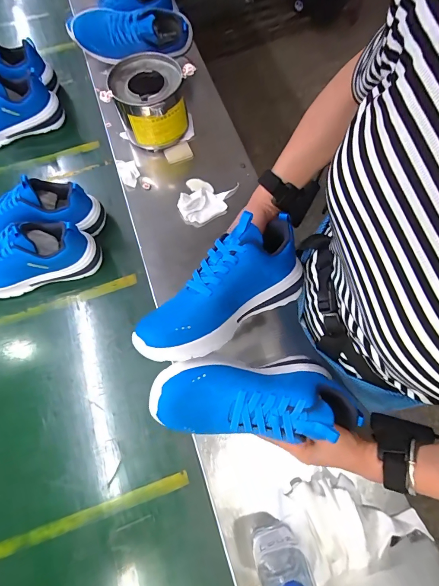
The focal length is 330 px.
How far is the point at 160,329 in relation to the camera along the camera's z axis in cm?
37.5

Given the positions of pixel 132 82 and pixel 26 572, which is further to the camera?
pixel 132 82

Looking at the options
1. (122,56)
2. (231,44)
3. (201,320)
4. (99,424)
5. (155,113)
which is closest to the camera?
(201,320)

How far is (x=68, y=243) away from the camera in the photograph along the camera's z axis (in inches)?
22.35

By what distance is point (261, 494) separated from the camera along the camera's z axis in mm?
484

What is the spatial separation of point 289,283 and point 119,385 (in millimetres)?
330

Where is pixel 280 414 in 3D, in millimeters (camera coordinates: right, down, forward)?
(68, 135, 370)

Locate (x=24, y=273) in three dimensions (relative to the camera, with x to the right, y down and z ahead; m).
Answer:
(-0.342, -0.035, 0.592)

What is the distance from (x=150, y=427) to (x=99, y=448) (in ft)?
0.280

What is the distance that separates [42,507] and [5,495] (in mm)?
59

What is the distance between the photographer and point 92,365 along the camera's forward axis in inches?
22.78

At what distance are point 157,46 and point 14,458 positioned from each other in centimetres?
82.8

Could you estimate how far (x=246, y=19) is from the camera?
1.688 metres

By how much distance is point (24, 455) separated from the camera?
52.8cm

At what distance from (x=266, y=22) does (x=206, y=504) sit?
2.110 meters

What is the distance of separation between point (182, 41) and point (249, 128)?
95.7 cm

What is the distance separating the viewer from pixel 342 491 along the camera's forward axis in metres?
0.461

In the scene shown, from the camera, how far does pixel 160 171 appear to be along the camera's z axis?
0.682 meters

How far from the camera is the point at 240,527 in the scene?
0.468 meters

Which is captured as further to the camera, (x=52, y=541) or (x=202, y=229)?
(x=202, y=229)

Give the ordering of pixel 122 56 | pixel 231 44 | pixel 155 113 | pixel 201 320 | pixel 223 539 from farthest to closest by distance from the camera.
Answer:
1. pixel 231 44
2. pixel 122 56
3. pixel 155 113
4. pixel 223 539
5. pixel 201 320

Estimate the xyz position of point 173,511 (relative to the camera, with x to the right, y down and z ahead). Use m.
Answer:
(-0.068, 0.323, 0.500)

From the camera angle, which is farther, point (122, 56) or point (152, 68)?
point (122, 56)
